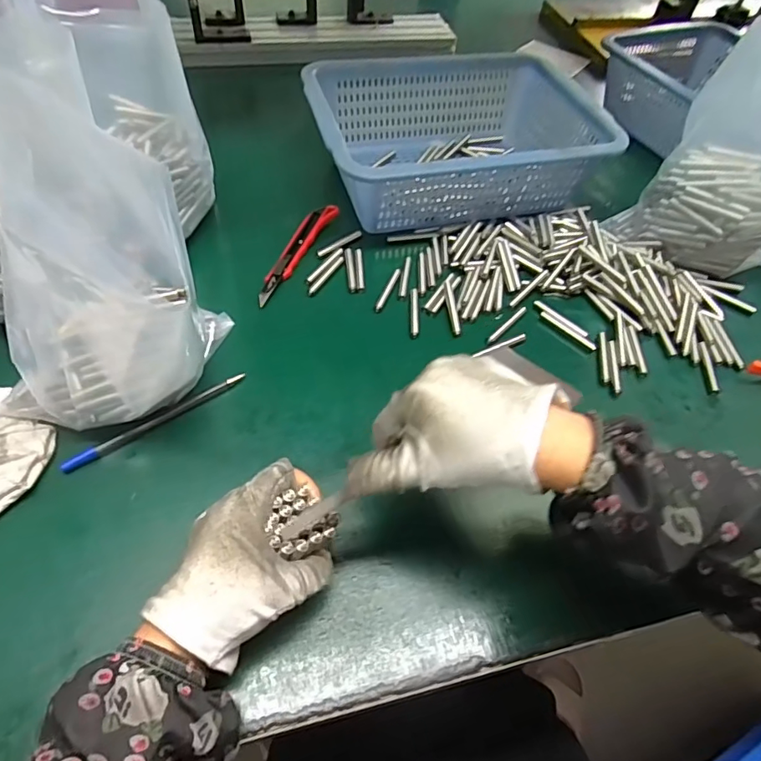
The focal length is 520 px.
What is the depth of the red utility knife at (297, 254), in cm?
51.5
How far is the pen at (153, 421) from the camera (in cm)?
39.2
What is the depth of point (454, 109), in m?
0.54
